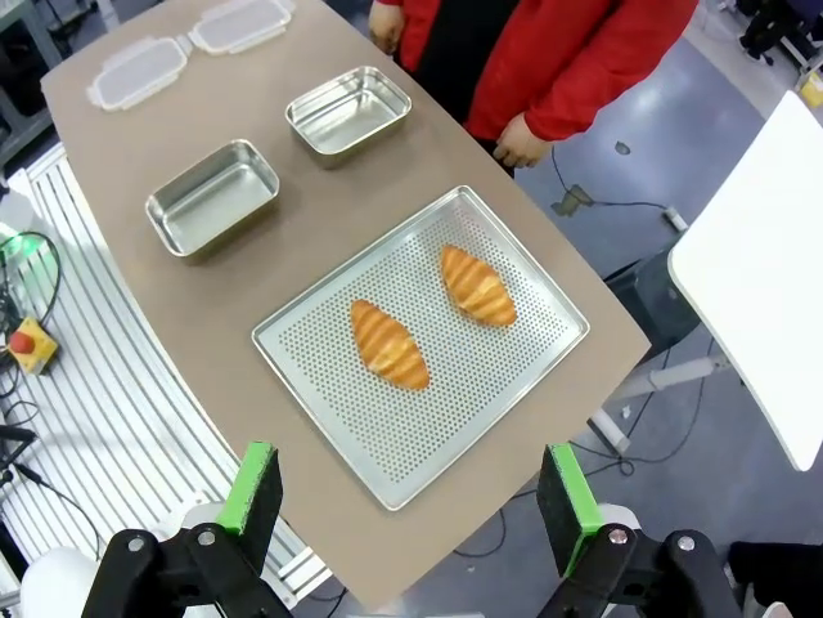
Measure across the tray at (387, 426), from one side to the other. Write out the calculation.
Actual span ~ 31.0 cm
Edge pixels: (352, 259), (494, 424)
Span in the image = sqrt((494 - 352)**2 + (424 - 259)**2) = 218 px
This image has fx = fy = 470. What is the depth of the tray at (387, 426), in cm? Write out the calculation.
Distance from the camera = focal length * actual span / span in the image = 470 * 31.0 / 218 = 66.8 cm
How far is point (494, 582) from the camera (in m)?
1.39
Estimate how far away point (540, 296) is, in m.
0.70
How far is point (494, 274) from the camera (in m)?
0.65
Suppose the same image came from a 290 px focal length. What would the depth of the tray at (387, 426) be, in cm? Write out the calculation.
Distance from the camera = focal length * actual span / span in the image = 290 * 31.0 / 218 = 41.2 cm
